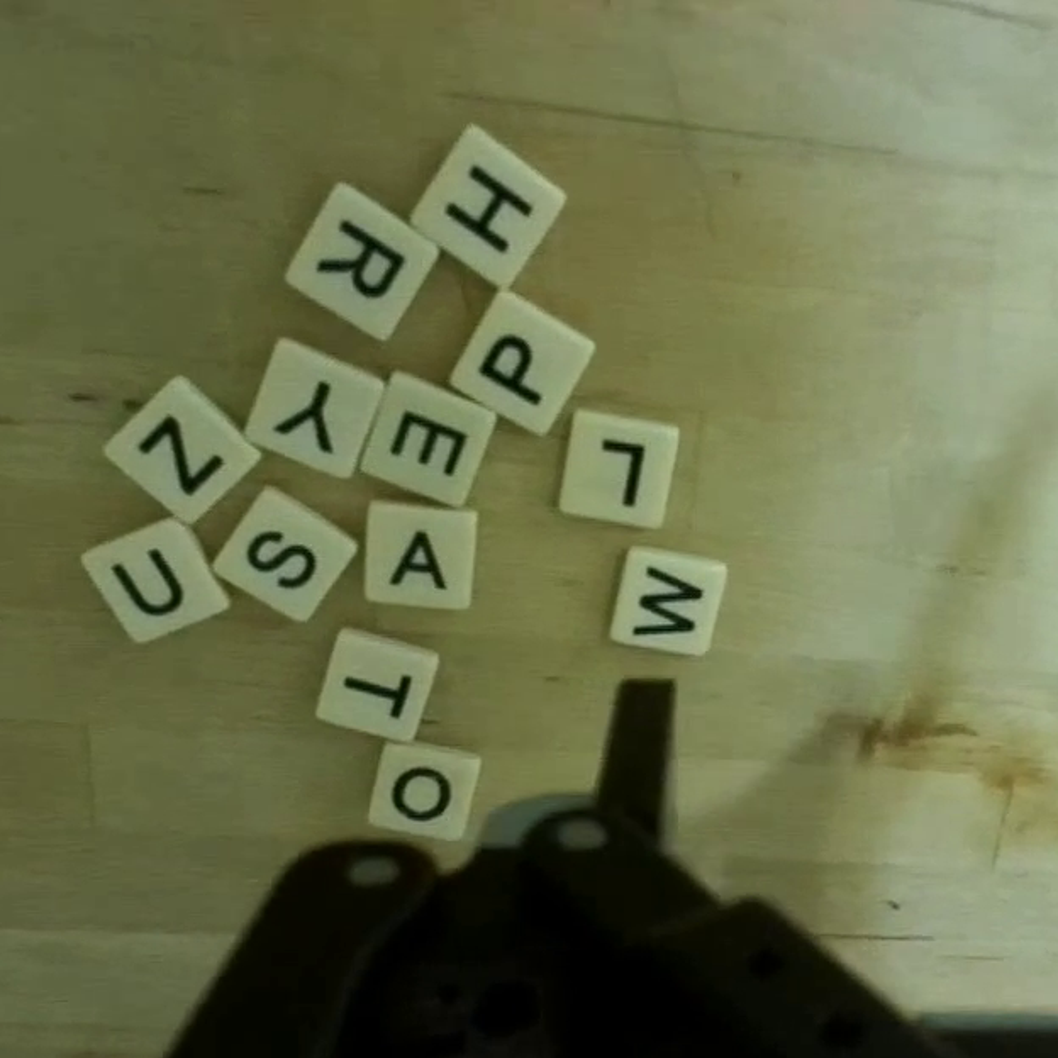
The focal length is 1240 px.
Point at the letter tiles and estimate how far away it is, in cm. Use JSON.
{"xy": [428, 445], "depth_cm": 21.5}
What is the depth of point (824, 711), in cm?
24.9
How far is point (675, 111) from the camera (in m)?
0.202
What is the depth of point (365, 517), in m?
0.222
